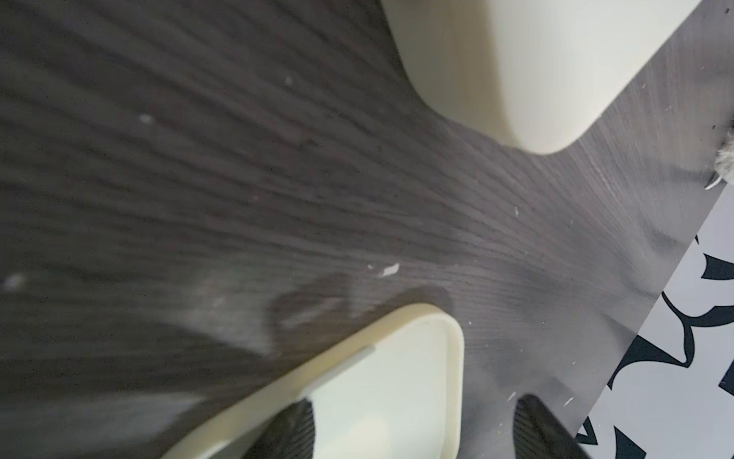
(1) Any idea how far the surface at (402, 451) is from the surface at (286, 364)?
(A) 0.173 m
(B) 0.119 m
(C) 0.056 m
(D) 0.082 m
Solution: (D)
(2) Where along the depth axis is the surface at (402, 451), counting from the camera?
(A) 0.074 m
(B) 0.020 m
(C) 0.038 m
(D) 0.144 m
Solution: (D)
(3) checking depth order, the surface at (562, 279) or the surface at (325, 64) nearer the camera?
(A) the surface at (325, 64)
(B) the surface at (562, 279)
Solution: (A)
